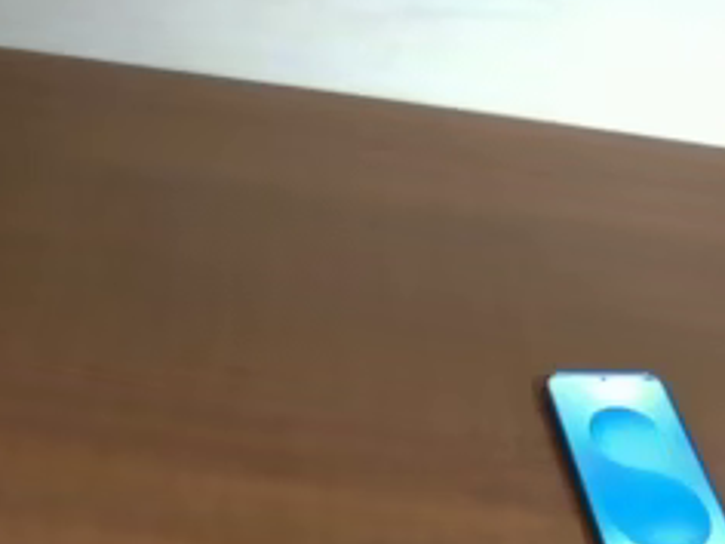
How far away from the viewer does the spot at pixel (422, 75) sit? The depth is 32.7 inches.
How far away from the viewer does the spot at pixel (268, 333) sit? The depth is 23.4 inches.
How far away from the viewer does the spot at pixel (167, 315) sit? The depth is 23.4 inches.
How far away from the viewer does the spot at pixel (152, 241) sit? The depth is 25.6 inches.
How far away from the viewer does the spot at pixel (90, 514) sit? The depth is 18.6 inches.
How far away from the viewer does the spot at pixel (400, 7) sit? The depth is 31.3 inches.
From this vantage point, how far off is the spot at pixel (311, 321)? Depth: 24.0 inches.
